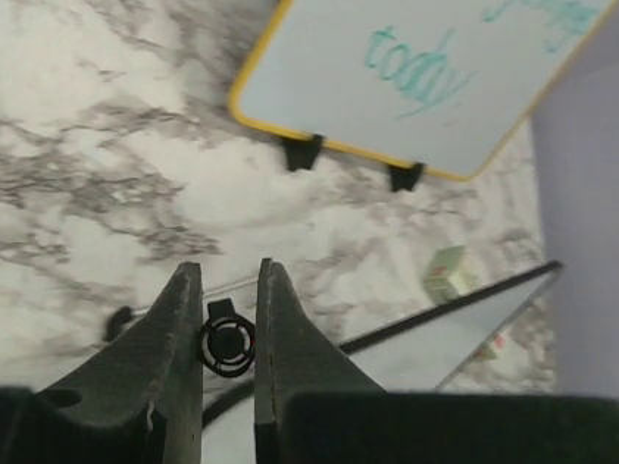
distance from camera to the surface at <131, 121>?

434 millimetres, roughly.

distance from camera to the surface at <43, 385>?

360 millimetres, roughly.

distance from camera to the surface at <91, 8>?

424 millimetres, roughly.

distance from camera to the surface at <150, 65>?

453 millimetres, roughly.

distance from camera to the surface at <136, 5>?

453 millimetres, roughly.

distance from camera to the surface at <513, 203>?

845 millimetres, roughly.

